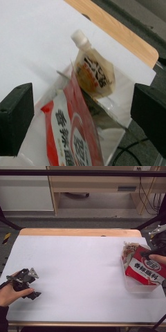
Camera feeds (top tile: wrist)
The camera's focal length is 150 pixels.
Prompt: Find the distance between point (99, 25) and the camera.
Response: 18.0 in

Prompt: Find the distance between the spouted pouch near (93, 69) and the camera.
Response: 10.0 in

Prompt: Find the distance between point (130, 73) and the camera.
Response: 15.9 in

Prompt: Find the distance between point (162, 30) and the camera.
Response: 57.3 in

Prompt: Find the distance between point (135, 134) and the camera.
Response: 41.3 in

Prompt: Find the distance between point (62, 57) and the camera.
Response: 14.3 in

